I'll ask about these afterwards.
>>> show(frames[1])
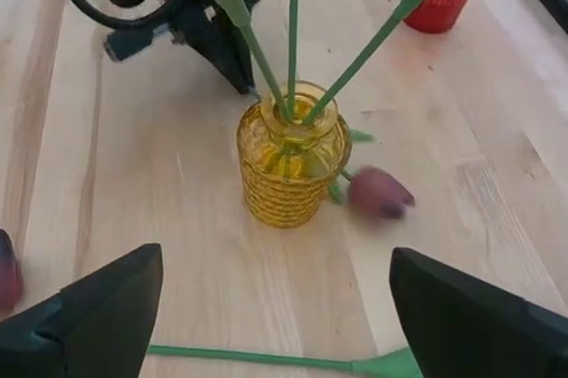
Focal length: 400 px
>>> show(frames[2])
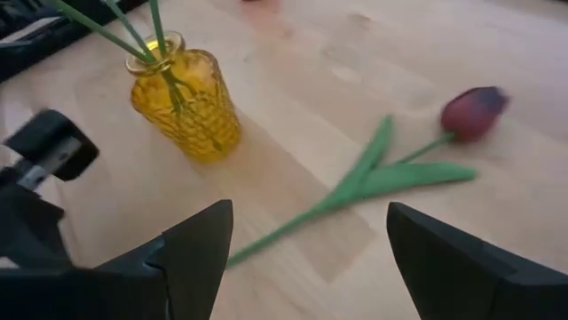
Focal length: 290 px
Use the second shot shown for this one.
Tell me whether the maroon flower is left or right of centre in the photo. right
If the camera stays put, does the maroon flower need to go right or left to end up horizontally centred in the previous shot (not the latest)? left
